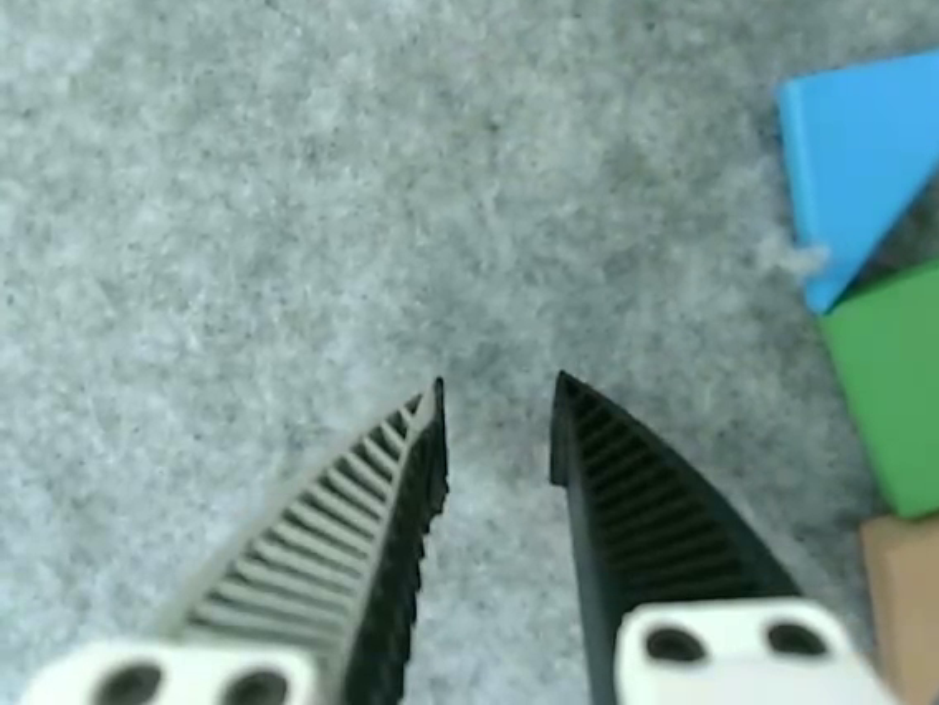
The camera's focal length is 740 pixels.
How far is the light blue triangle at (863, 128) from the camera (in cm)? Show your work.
Actual size ≈ 2.3 cm
Opposite edges: (796, 77), (929, 179)
Size in the image = √((929 − 796)² + (179 − 77)²) = 168 px
Depth = focal length × actual size / size in the image = 740 × 2.3 / 168 = 10.1 cm
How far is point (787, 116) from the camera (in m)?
0.108
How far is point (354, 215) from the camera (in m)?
0.125
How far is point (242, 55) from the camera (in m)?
0.122
